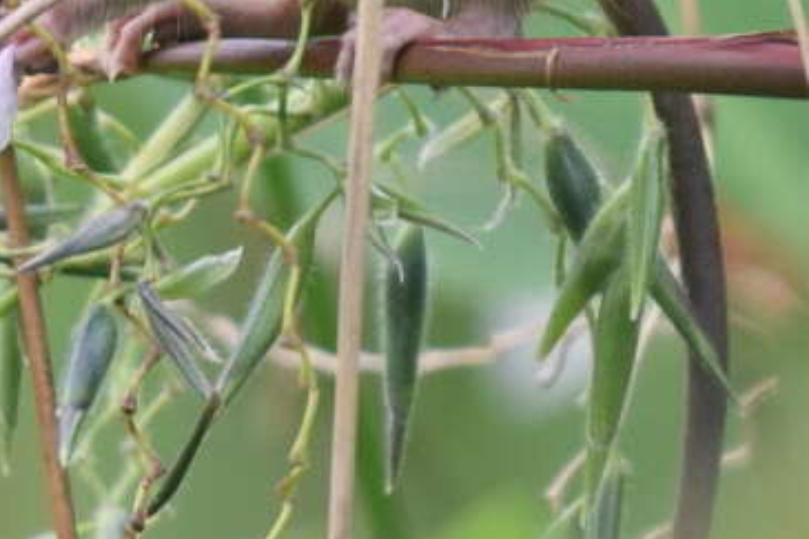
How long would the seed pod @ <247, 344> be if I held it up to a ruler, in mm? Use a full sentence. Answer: At full length, the seed pod @ <247, 344> measures close to 36mm.
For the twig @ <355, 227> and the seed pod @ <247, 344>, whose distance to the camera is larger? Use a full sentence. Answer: Given the twig @ <355, 227> and the seed pod @ <247, 344>, the farther one from the lens is the seed pod.
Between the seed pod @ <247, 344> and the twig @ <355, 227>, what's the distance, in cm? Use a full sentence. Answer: The direct distance between the seed pod @ <247, 344> and the twig @ <355, 227> works out to 6.6cm.
